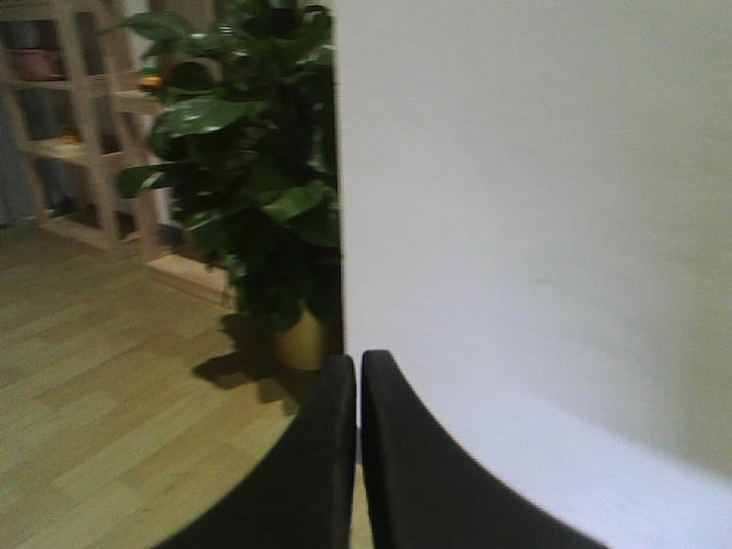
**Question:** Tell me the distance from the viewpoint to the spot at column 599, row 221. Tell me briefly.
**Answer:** About 92cm.

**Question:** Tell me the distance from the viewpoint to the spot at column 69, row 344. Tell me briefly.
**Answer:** About 203cm.

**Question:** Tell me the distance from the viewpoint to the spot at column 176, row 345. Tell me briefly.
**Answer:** About 202cm.

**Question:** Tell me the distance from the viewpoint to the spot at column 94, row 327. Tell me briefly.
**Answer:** About 214cm.

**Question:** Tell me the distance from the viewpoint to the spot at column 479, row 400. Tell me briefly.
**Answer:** About 118cm.

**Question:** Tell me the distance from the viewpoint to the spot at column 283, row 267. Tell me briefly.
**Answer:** About 160cm.

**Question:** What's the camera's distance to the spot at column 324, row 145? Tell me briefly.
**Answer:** Somewhere near 141cm.

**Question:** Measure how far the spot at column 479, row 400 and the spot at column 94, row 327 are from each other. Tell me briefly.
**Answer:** My estimate is 156cm.

